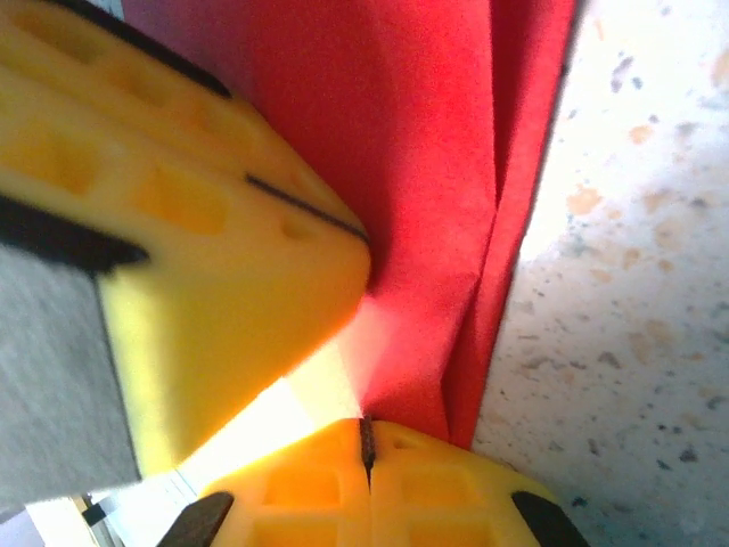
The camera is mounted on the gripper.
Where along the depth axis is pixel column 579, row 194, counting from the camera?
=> Approximately 4.8 centimeters
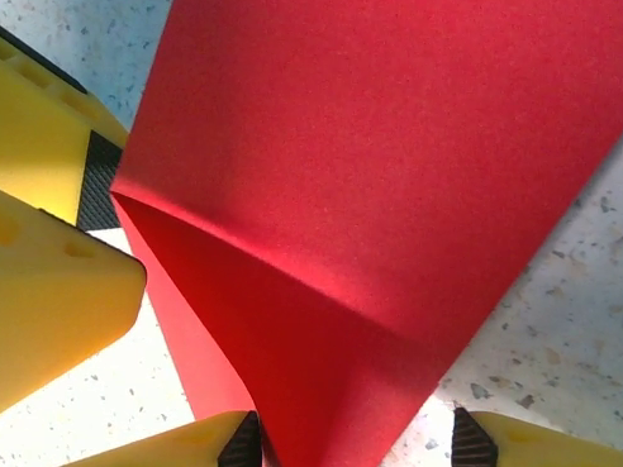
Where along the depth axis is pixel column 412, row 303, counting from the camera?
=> Approximately 10.6 centimeters
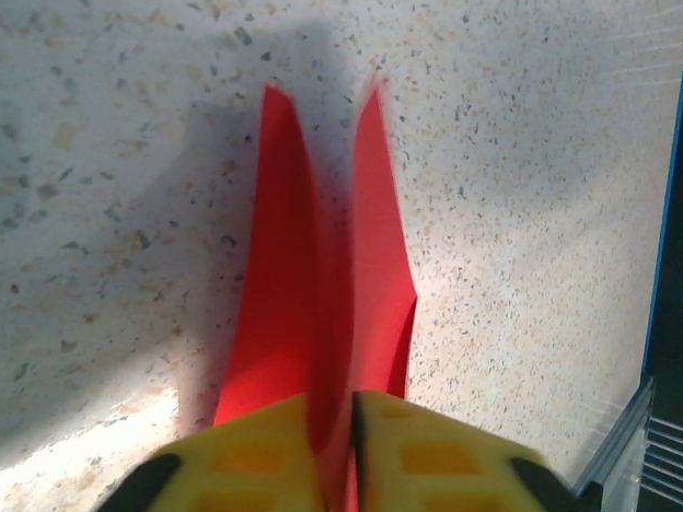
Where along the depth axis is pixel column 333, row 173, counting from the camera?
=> Approximately 13.3 centimeters
